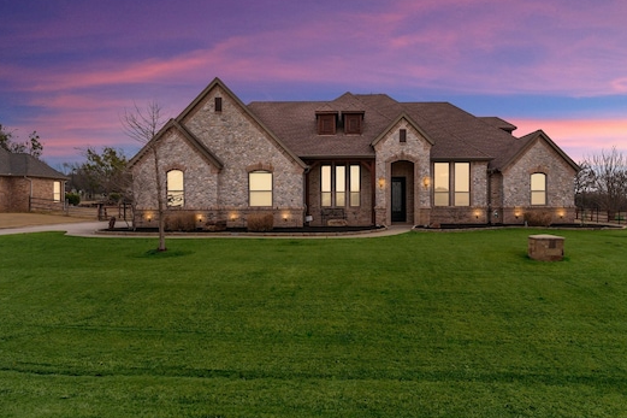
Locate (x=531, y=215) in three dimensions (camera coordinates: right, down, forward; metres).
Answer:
(13.72, 0.37, 21.97)

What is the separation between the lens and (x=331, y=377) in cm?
579

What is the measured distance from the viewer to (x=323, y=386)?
555cm

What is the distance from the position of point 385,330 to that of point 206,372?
346cm

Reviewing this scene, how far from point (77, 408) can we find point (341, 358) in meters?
3.86

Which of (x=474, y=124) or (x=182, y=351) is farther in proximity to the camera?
(x=474, y=124)

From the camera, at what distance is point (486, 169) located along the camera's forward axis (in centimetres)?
2386

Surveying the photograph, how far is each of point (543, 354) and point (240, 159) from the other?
19.9 metres

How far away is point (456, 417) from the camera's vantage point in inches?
183

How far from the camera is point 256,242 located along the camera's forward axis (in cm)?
1666

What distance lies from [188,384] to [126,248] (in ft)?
37.6

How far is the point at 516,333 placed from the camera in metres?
7.02

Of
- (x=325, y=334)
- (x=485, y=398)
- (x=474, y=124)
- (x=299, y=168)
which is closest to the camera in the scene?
(x=485, y=398)

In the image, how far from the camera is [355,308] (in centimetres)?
843

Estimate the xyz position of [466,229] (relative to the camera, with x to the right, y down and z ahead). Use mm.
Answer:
(8639, 1149, 19958)

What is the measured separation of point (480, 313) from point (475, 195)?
58.4 feet

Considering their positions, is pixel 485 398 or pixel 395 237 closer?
pixel 485 398

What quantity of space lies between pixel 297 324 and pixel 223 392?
2.55 metres

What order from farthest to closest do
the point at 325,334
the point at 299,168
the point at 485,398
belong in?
the point at 299,168
the point at 325,334
the point at 485,398

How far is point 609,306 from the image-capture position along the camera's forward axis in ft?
26.5

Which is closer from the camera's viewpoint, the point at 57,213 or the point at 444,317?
the point at 444,317

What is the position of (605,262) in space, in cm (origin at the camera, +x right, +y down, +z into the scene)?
(979, 177, 1150)

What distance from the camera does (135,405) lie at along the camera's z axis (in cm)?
520
